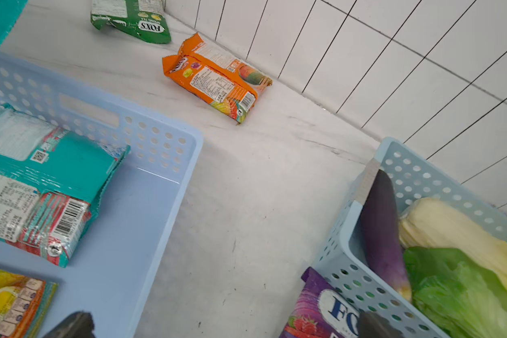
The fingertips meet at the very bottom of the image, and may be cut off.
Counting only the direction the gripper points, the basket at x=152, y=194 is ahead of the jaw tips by 0.214 m.
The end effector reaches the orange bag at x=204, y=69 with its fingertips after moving 0.036 m to the left, 0.029 m up and 0.405 m forward.
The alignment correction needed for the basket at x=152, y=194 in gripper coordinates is 0.087 m to the left and 0.078 m down.
